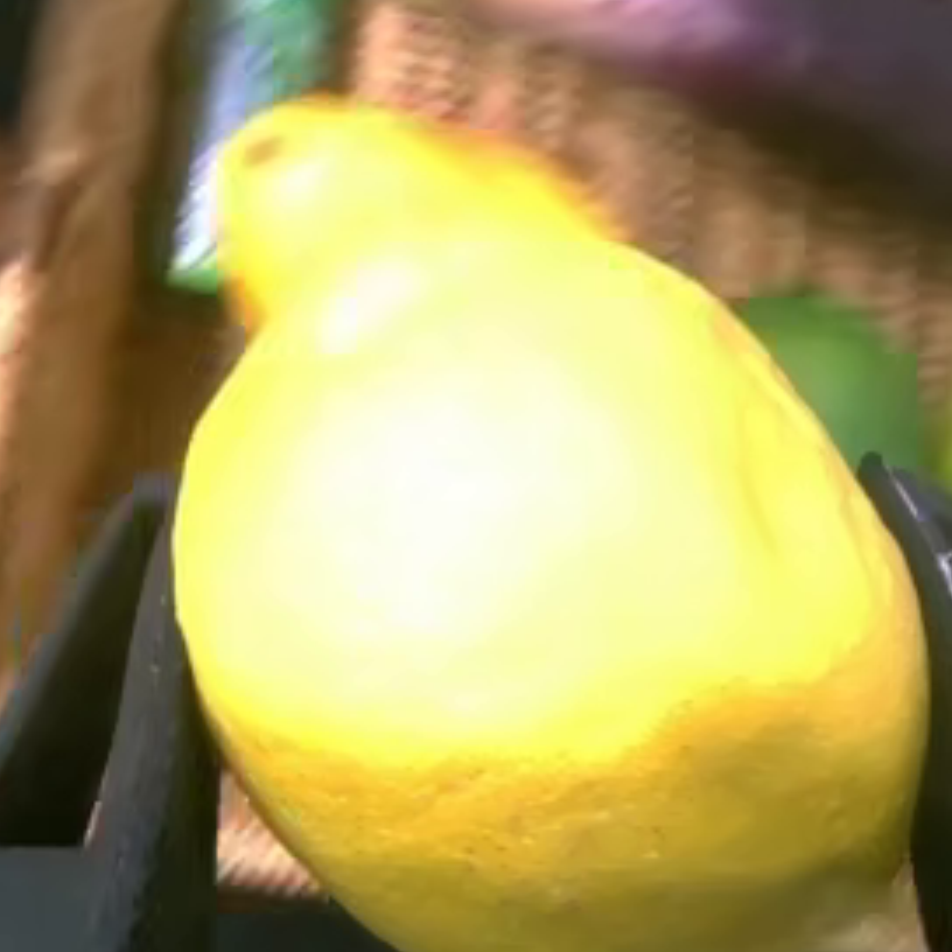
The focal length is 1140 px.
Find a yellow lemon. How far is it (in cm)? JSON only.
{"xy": [540, 607], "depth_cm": 8.5}
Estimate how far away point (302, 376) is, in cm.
9.6
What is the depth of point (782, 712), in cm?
9.1
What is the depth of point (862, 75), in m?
0.232
